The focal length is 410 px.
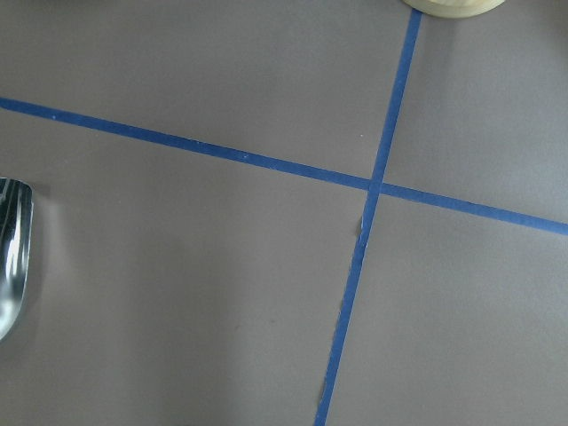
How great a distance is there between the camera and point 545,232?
1.220ft

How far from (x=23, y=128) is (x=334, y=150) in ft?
0.891

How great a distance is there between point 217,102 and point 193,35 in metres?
0.061

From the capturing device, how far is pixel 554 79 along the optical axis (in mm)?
366

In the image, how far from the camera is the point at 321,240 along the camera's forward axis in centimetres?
36.7

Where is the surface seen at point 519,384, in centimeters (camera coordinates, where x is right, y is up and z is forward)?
(21.7, -16.0, 37.8)

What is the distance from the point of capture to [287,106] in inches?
14.19

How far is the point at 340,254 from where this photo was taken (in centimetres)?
36.8

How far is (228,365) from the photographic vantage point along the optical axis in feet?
1.214

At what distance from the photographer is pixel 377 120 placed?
1.192ft

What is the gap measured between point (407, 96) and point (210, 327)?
0.270 meters

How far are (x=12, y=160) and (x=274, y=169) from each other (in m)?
0.228

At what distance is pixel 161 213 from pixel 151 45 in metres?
0.146

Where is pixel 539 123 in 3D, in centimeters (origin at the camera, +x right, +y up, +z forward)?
(22.8, 7.9, 36.7)

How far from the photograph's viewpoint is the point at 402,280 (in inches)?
14.58

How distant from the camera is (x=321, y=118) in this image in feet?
1.187

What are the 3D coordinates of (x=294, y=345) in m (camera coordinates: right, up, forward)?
(0.008, -0.121, 0.371)

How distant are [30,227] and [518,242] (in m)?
0.435
